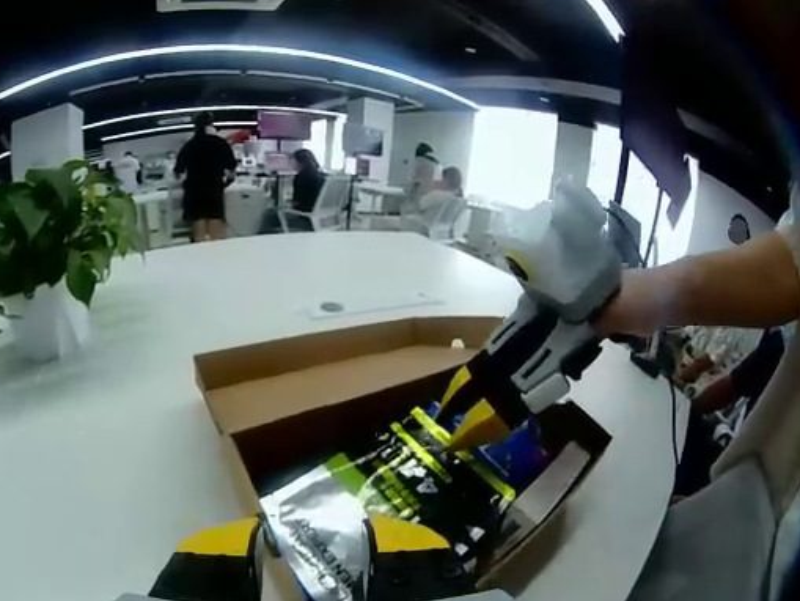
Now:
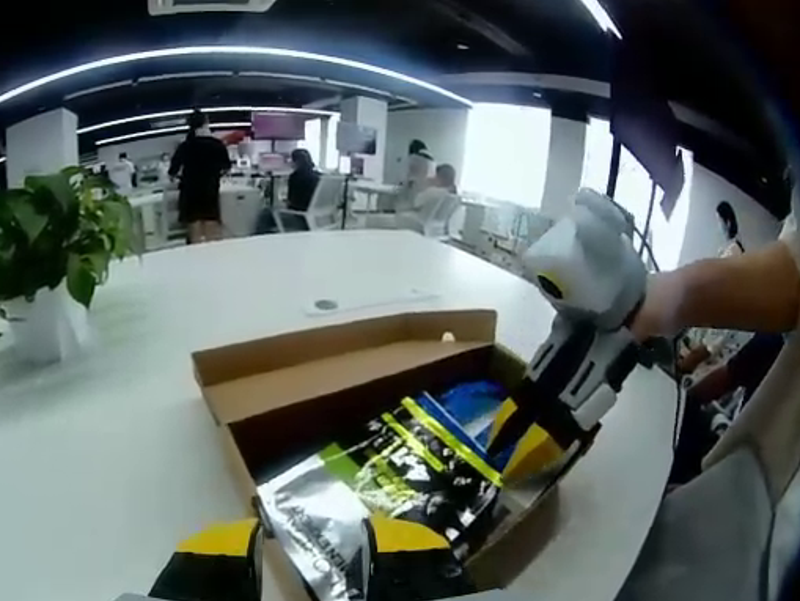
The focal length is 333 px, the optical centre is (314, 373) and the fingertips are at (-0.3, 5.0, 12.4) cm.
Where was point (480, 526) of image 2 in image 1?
[488, 540]
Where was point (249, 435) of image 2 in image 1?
[252, 445]
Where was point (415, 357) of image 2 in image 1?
[424, 364]
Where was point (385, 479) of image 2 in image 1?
[393, 491]
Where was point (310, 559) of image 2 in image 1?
[315, 574]
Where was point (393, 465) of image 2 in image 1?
[401, 477]
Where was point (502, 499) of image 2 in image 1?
[511, 513]
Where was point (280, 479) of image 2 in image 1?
[285, 490]
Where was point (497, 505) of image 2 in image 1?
[506, 520]
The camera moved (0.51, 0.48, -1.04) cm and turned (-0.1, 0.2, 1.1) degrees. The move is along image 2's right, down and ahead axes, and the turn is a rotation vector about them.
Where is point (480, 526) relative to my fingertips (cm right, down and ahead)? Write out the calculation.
Same point in image 1: (488, 540)
Lens distortion: too large to triangulate
Depth by eye ~ 21.0 cm
Right of the camera ~ 12.6 cm
Down from the camera ~ 11.6 cm
From the fingertips = (right, down, depth) - fingertips = (12.6, 11.6, 21.0) - (-0.3, 5.0, 12.4) = (12.9, 6.6, 8.6) cm
Between the fingers? no
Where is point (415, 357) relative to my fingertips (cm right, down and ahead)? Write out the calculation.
Same point in image 1: (424, 364)
Lens distortion: small
With the camera's turn undone = (424, 364) rotated by (0.1, -0.2, -1.1) degrees = (423, 361)
Disparity in x = 423 - 415 = 8 px, too small to triangulate
Depth by eye ~ 31.7 cm
Right of the camera ~ 10.0 cm
Down from the camera ~ -1.5 cm
From the fingertips = (right, down, depth) - fingertips = (10.0, -1.5, 31.7) - (-0.3, 5.0, 12.4) = (10.3, -6.5, 19.3) cm
Between the fingers? no
